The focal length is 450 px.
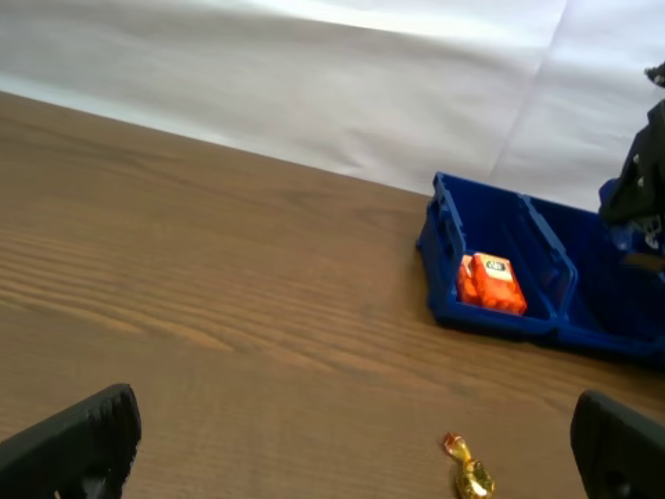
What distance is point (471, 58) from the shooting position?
1.672 ft

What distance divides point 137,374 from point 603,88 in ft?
1.862

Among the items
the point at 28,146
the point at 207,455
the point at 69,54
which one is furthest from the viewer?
the point at 69,54

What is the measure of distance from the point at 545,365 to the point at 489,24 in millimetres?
366

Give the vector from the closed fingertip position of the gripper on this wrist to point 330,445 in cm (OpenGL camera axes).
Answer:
(-0.4, -8.3, -17.5)

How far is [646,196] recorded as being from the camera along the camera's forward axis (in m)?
0.318

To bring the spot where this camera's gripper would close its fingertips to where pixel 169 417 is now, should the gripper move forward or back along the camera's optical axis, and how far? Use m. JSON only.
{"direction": "forward", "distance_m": 0.167}

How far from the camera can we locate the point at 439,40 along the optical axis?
503 mm

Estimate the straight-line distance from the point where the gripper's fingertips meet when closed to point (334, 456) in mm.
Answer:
191

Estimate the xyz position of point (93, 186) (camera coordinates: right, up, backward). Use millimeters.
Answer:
(-234, 62, -445)

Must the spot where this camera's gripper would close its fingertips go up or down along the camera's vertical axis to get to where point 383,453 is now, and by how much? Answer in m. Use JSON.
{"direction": "down", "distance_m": 0.089}

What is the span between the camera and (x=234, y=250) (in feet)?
1.357

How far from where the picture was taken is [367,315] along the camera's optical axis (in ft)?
1.248

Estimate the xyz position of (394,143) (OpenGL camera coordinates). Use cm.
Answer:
(7.9, 13.5, -57.1)

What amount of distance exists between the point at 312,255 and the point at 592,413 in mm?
361

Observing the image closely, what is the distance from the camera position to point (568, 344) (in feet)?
1.282

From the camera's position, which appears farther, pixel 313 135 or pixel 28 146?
pixel 313 135

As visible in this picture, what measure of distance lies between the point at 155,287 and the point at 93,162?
216 millimetres

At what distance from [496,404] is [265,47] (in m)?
0.445

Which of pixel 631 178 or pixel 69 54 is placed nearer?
pixel 631 178

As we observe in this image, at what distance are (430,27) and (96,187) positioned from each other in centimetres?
39.1

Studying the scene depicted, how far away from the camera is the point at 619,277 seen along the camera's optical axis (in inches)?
16.76

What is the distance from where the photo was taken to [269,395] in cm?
29.1

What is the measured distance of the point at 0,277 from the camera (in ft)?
1.057

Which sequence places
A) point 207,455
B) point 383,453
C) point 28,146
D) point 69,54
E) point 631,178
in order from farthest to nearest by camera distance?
1. point 69,54
2. point 28,146
3. point 631,178
4. point 383,453
5. point 207,455

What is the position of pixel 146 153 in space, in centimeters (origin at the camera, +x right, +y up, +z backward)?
(-21.7, 11.3, -53.0)

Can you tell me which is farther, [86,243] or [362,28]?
[362,28]
